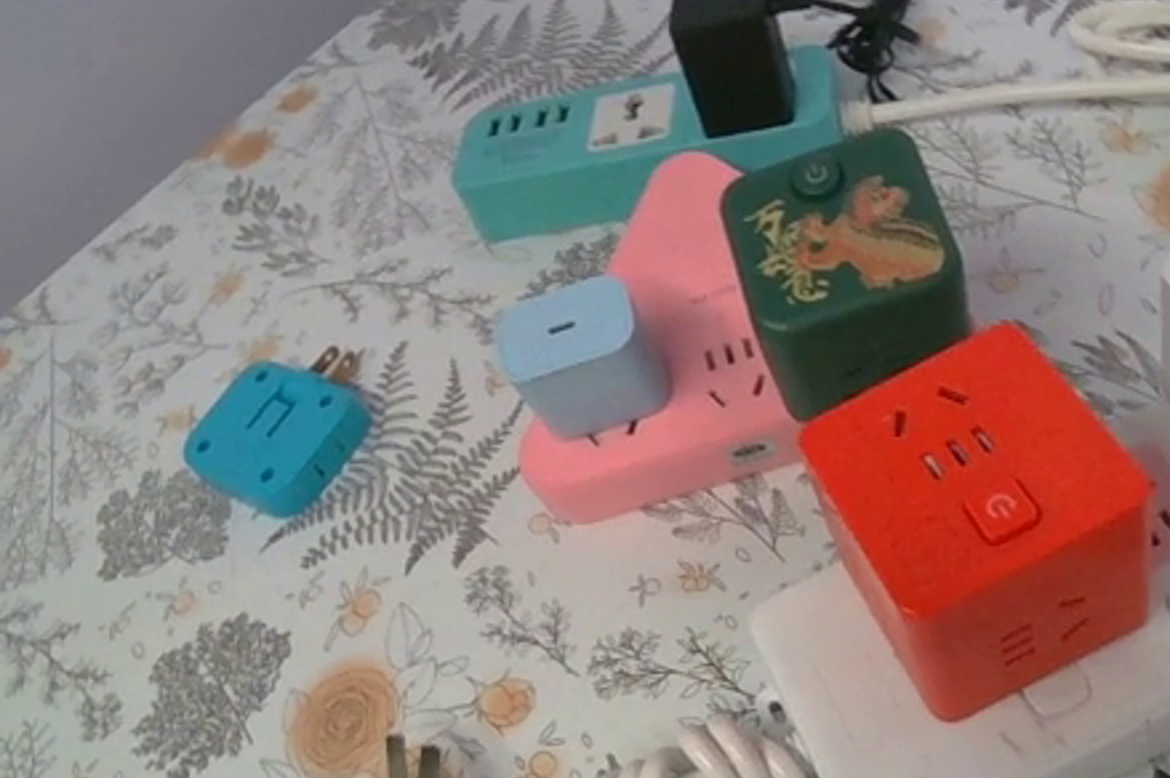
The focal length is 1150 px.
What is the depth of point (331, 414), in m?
0.44
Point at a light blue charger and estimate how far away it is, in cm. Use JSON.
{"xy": [582, 361], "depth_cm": 33.1}
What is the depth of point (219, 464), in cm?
43.9
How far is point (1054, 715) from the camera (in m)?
0.27
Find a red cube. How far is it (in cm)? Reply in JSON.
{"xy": [979, 515], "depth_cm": 24.1}
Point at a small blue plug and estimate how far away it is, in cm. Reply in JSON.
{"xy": [278, 438], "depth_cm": 43.8}
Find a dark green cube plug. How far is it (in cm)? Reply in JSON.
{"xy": [843, 267], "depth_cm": 29.8}
